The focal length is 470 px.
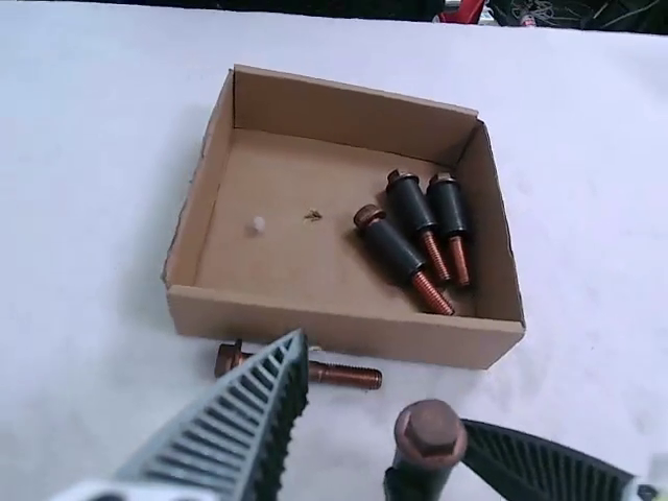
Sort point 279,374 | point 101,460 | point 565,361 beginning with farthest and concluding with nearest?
point 565,361 → point 101,460 → point 279,374

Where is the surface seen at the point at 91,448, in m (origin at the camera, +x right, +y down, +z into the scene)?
(-0.087, 0.076, 0.178)

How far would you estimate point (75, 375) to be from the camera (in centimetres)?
18.9

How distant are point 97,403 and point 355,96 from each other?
0.199 metres

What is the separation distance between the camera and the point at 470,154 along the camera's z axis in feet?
0.946

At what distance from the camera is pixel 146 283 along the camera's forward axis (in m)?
0.218

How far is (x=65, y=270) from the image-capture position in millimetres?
212

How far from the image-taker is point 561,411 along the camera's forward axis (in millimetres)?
230

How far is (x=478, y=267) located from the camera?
25.0 centimetres

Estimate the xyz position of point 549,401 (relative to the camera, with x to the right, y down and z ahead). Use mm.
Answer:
(109, 76, 231)

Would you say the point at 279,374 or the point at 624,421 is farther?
the point at 624,421

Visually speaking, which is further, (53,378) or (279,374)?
(53,378)

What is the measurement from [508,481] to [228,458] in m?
0.078

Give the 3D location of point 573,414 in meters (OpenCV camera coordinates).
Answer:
(0.121, 0.083, 0.231)

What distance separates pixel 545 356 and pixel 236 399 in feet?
0.646

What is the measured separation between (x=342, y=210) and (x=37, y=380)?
0.543ft

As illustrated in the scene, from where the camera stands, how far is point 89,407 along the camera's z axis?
0.184 meters

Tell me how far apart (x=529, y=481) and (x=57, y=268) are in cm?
20.0

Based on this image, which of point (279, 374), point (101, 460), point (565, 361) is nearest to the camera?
point (279, 374)

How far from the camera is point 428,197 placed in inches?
10.79

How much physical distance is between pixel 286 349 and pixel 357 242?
0.147 metres

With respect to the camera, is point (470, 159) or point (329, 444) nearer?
point (329, 444)

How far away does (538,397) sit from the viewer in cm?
23.0
